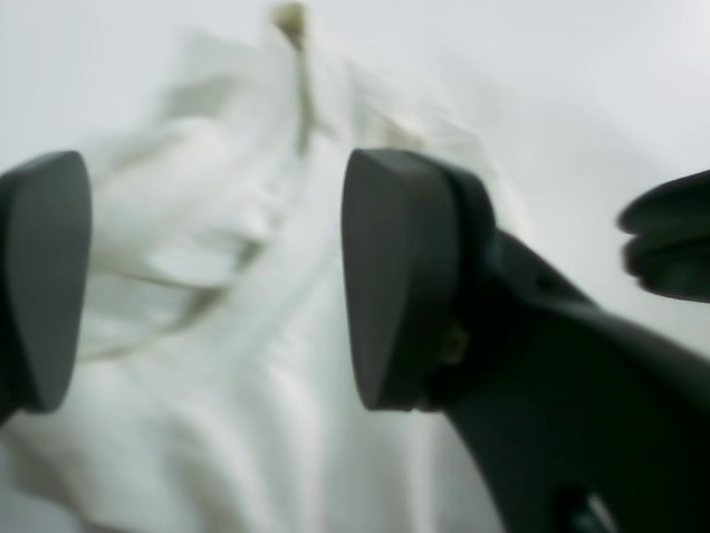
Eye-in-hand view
the spot at pixel (452, 503) depth estimate: 24 centimeters
the spot at pixel (404, 12) → the spot at pixel (525, 370) length: 28 centimeters
closer to viewer the spot at pixel (521, 178) vs the spot at pixel (256, 527): the spot at pixel (256, 527)
camera range to the spot at pixel (404, 12): 32 centimeters
